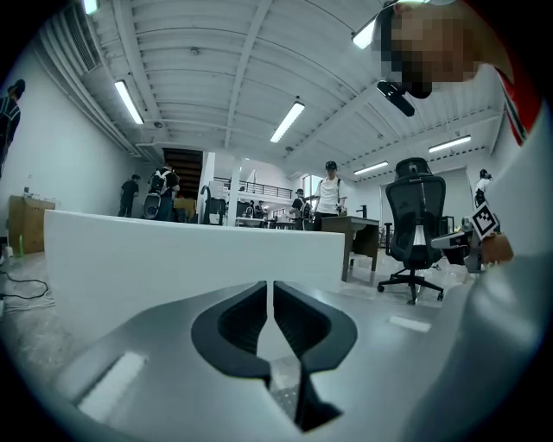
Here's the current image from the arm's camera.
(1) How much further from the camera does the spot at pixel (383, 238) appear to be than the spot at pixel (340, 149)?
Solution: 3 ft
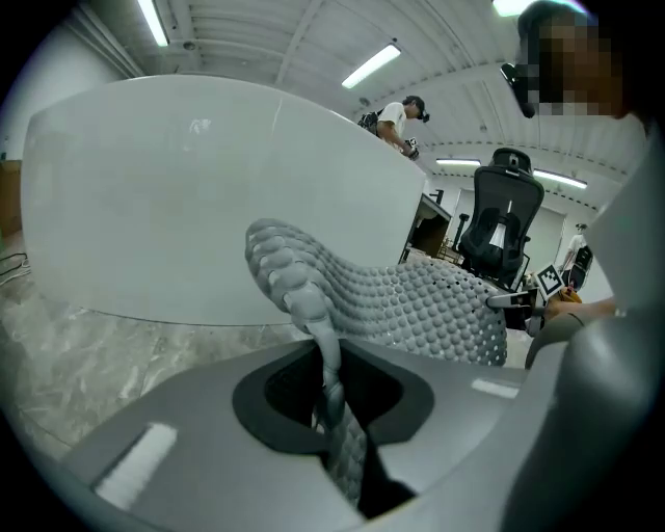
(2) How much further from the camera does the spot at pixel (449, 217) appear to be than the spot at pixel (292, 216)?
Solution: 4 ft
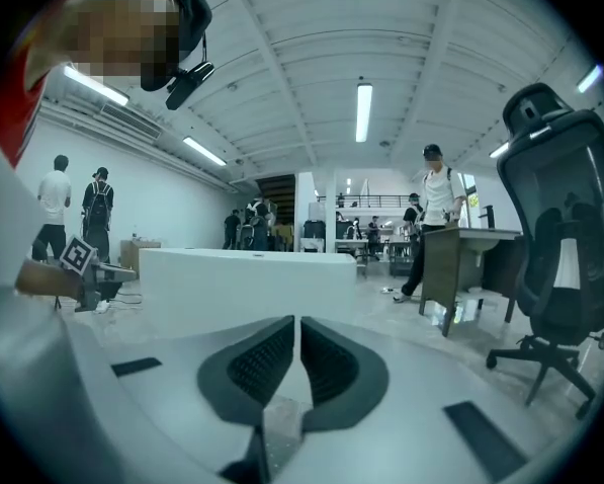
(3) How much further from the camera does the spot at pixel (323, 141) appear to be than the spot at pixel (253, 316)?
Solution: 8 ft
